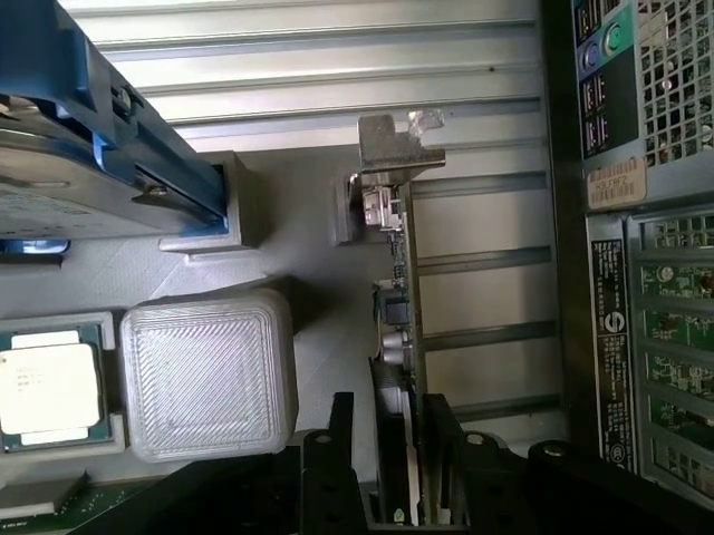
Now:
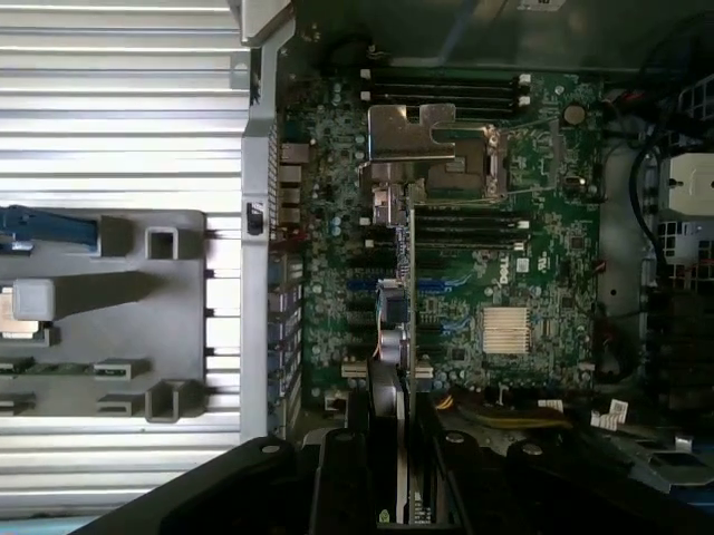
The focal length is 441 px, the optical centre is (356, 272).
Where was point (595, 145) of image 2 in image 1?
out of view
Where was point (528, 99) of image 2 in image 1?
out of view
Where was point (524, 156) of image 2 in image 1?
out of view
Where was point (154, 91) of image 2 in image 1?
out of view
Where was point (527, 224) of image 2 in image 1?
out of view
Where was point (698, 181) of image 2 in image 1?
out of view
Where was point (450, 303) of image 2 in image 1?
out of view
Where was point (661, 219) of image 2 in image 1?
out of view
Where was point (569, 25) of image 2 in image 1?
out of view
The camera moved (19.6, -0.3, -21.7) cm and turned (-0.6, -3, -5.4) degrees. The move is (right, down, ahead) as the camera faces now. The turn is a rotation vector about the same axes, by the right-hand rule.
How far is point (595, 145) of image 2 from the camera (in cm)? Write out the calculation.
Same point in image 1: out of view, so can't triangulate
Depth by eye ≈ 41.7 cm
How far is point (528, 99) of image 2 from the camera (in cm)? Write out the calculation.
Same point in image 1: out of view, so can't triangulate
Depth by eye ≈ 39.6 cm
